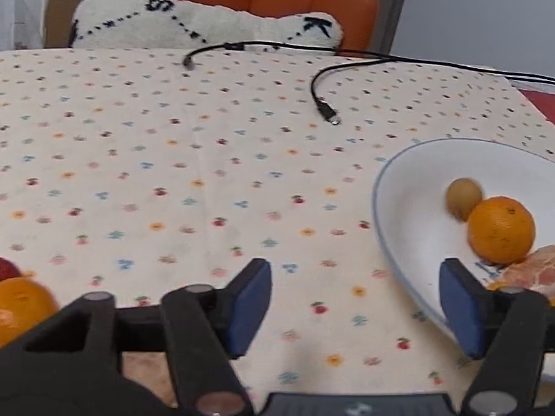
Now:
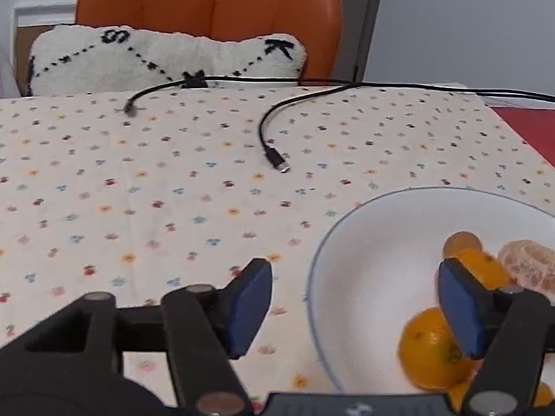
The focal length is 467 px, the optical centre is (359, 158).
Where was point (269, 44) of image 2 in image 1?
[307, 21]
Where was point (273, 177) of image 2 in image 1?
[325, 127]
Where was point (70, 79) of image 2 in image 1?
[114, 42]
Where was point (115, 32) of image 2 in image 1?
[159, 1]
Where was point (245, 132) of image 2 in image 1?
[298, 89]
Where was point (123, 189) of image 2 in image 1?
[187, 128]
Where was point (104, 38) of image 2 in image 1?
[148, 6]
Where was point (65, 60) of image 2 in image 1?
[110, 24]
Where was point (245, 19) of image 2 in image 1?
out of view
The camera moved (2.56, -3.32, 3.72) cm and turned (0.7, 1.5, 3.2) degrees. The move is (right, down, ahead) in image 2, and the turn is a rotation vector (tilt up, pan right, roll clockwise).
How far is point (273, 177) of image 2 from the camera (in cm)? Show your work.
In image 1: (325, 127)
Lens distortion: small
Corrected for the turn = (325, 127) rotated by (-0.7, -1.5, -3.2) degrees = (311, 135)
Parallax in y = 135 - 177 = -42 px
Pixels from centre = 135 - 158 = -23 px
Depth = (focal length · move down - pixels from centre · move ahead) / parallax = (467 · (-3.32) - (-23) · 3.72) / (-42) = (-1550.44 - (-85.56)) / (-42) = -1464.88 / (-42) = 34.9 cm
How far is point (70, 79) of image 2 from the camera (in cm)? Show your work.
In image 1: (114, 42)
Lens distortion: too large to triangulate
Depth by eye ≈ 61.0 cm
